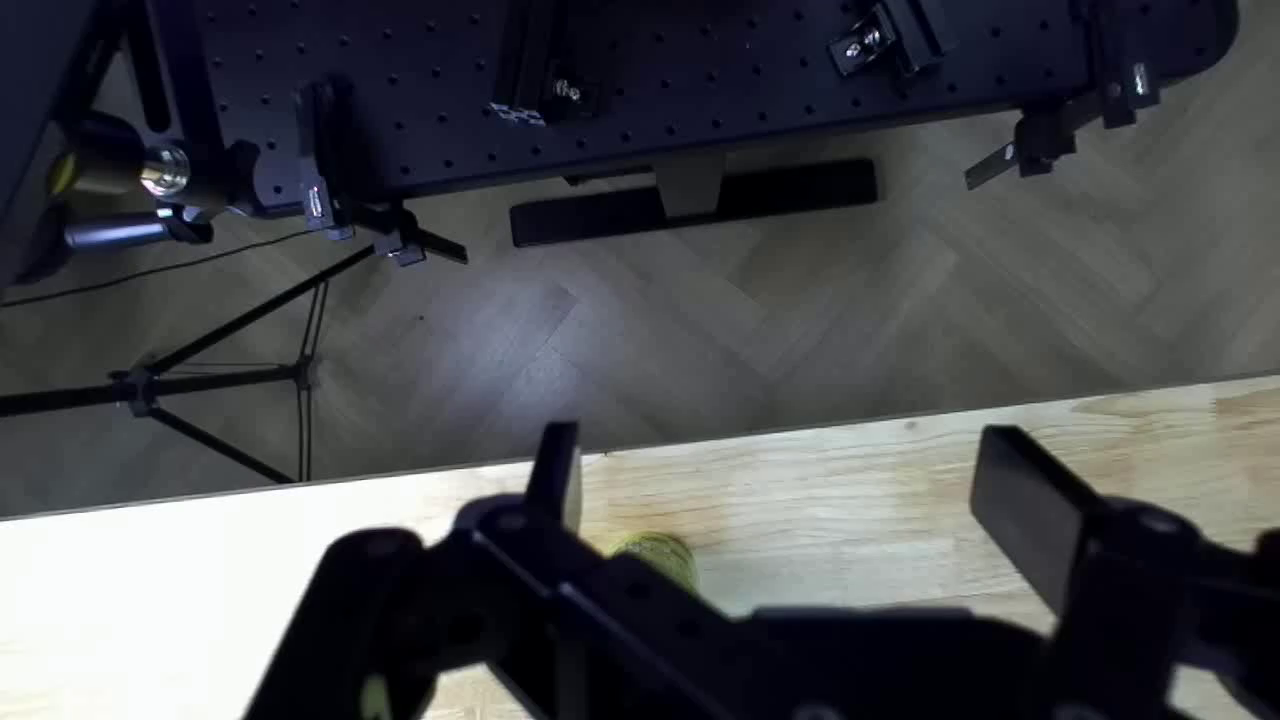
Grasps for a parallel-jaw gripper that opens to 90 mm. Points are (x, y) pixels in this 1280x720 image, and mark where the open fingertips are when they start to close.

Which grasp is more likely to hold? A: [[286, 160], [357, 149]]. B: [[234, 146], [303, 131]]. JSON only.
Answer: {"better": "A", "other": "misses"}

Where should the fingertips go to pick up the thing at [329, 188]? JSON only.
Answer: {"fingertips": [[293, 172], [350, 139]]}

